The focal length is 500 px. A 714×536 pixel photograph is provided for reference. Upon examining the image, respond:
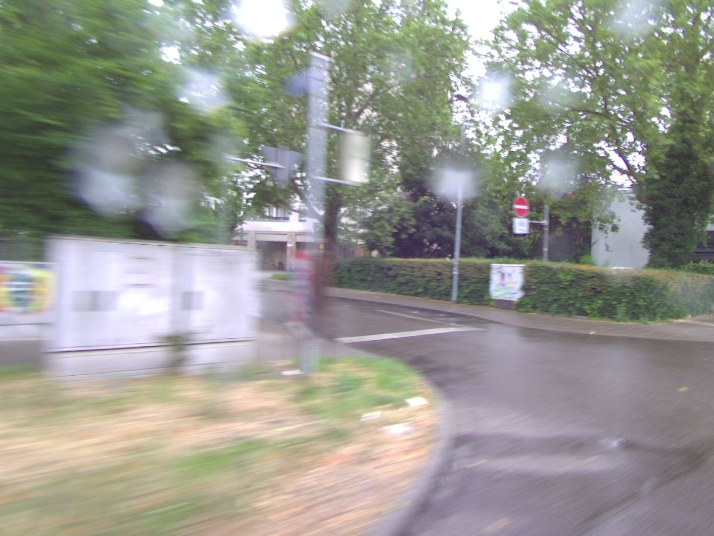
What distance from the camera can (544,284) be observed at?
49.3 feet

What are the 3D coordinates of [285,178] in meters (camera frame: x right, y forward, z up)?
(-1.37, 9.93, 1.68)

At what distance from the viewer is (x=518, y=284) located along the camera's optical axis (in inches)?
629

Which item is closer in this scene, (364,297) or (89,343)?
(89,343)

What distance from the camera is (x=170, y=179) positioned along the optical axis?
9.21 meters

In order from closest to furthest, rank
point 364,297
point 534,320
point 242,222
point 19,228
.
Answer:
point 19,228 < point 534,320 < point 364,297 < point 242,222

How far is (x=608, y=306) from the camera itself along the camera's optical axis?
548 inches

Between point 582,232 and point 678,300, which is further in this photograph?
point 582,232

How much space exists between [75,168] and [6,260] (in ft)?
5.73

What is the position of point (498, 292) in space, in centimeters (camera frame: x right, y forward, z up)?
(483, 1663, -79)

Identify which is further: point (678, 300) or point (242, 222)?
point (242, 222)

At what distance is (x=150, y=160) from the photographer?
9.18 metres

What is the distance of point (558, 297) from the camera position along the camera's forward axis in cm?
1466

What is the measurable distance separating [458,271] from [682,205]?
28.4ft

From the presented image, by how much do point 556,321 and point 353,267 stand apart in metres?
12.0

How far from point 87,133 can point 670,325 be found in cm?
1394

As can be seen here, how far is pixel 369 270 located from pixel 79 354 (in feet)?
59.1

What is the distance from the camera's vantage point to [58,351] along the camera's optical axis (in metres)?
5.04

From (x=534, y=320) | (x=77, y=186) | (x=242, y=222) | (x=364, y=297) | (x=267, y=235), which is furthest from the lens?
(x=267, y=235)

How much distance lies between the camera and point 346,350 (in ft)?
26.4

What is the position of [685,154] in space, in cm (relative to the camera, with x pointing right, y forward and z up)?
(1222, 1780, 405)

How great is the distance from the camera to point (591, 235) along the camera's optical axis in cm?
3442

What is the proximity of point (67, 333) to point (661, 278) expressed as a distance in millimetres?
14796
